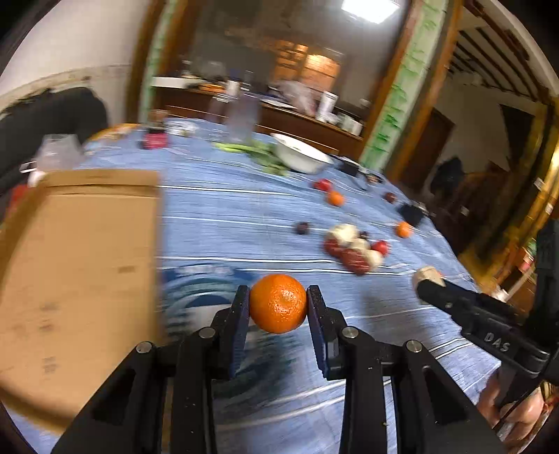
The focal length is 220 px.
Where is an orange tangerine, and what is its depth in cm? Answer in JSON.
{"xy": [278, 303], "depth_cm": 10.3}
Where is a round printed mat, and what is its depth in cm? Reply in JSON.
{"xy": [206, 290], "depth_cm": 19.0}
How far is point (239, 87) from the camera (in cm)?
92.2
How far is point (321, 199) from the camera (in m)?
0.417
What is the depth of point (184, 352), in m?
0.065
